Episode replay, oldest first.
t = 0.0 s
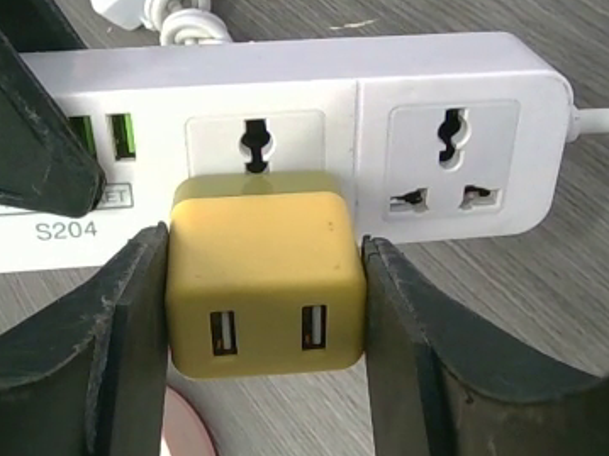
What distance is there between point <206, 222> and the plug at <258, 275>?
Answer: approximately 20 millimetres
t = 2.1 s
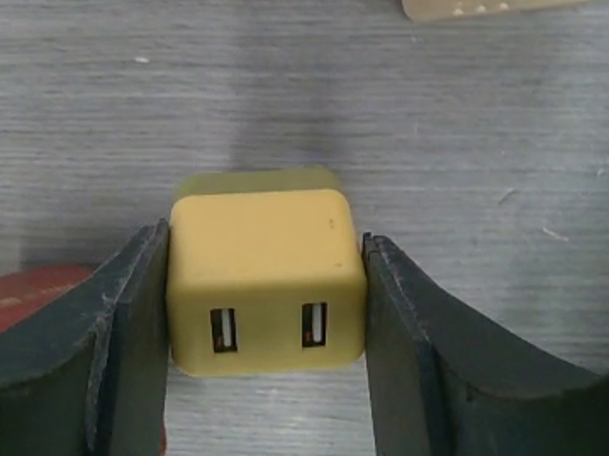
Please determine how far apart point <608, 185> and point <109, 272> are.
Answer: approximately 160 millimetres
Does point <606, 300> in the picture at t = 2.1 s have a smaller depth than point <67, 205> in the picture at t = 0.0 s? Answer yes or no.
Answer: no
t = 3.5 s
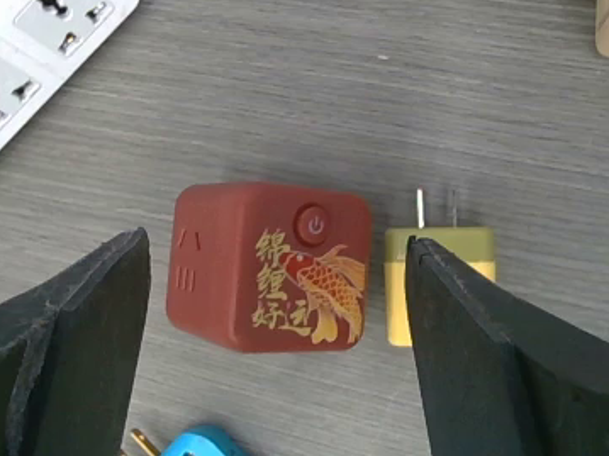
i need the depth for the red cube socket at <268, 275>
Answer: approximately 220 millimetres
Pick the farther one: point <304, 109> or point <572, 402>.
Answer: point <304, 109>
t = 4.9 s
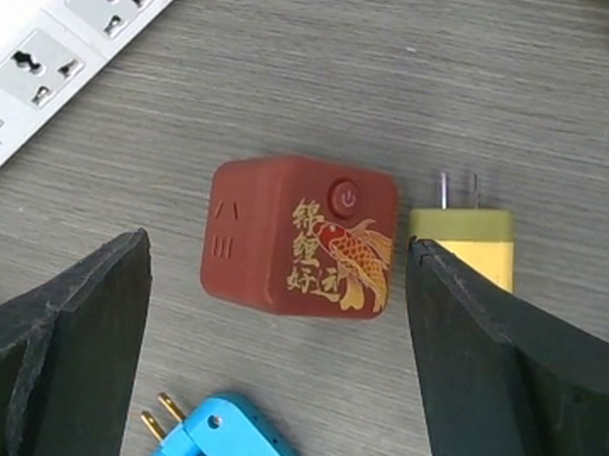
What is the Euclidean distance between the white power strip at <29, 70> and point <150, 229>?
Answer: approximately 94 millimetres
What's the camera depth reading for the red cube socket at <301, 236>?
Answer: approximately 234 millimetres
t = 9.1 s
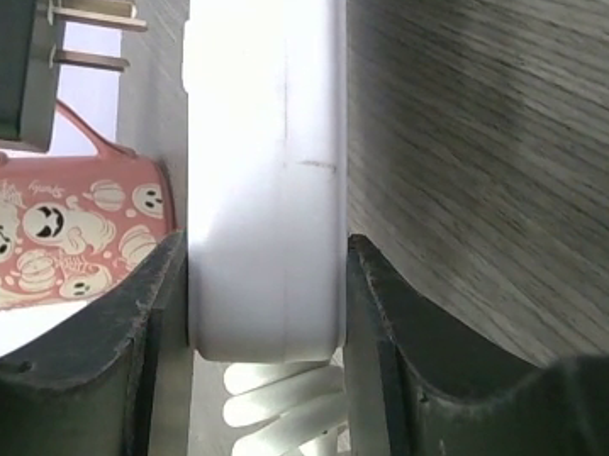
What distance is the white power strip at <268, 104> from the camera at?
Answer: approximately 123 millimetres
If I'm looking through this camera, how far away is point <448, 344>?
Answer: approximately 86 millimetres
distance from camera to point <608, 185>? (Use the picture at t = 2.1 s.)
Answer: approximately 208 millimetres
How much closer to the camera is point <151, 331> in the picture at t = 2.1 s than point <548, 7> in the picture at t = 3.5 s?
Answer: 158 millimetres
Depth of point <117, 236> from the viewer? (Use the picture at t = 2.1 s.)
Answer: approximately 222 millimetres
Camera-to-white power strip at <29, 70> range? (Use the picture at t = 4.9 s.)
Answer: approximately 300 millimetres
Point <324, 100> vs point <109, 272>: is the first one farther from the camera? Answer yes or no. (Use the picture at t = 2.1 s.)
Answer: yes
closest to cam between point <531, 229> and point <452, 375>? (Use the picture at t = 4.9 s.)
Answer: point <452, 375>
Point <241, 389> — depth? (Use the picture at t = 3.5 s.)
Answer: approximately 293 millimetres
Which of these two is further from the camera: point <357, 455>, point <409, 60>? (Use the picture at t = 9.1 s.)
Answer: point <409, 60>
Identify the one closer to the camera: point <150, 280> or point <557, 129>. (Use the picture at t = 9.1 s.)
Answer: point <150, 280>
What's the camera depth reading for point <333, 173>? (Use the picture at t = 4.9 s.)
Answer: approximately 241 millimetres
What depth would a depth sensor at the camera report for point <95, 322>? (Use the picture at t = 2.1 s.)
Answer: approximately 91 millimetres
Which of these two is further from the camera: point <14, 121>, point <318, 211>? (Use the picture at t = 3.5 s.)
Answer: point <14, 121>
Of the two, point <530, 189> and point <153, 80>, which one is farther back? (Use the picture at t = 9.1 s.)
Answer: point <153, 80>
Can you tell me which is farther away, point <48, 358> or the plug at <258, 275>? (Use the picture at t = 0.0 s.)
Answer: the plug at <258, 275>
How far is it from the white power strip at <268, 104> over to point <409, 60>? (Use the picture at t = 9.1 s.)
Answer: approximately 67 millimetres
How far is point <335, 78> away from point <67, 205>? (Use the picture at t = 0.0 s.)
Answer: approximately 69 millimetres
